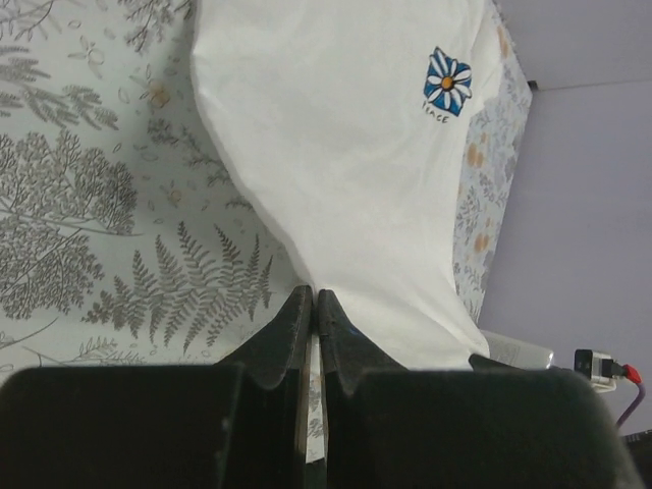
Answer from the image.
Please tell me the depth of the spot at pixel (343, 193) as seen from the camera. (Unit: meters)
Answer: approx. 0.393 m
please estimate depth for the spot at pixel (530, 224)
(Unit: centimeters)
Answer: approx. 84.6 cm
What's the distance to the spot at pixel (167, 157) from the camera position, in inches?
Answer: approx. 10.6 in
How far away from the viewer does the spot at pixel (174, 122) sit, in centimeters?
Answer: approx. 26.9 cm
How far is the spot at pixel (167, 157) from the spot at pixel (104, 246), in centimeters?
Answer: approx. 7.1 cm
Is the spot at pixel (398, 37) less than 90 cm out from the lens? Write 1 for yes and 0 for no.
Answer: 1
